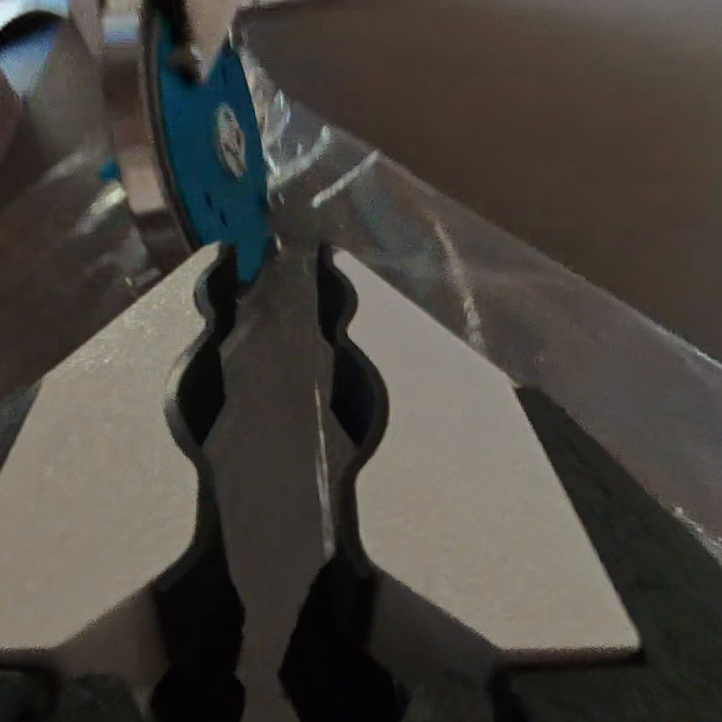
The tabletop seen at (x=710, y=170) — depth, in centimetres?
Looks like 23.0 cm.
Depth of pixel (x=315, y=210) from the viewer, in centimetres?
Roughly 23.8 cm.
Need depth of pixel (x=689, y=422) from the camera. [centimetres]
It's roughly 19.3 cm from the lens.
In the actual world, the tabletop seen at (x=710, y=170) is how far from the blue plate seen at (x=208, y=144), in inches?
Approximately 6.3 in.
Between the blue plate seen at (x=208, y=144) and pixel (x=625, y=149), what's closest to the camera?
The blue plate seen at (x=208, y=144) is closer to the camera.
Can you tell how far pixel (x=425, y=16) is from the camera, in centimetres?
Approximately 27.9 cm.
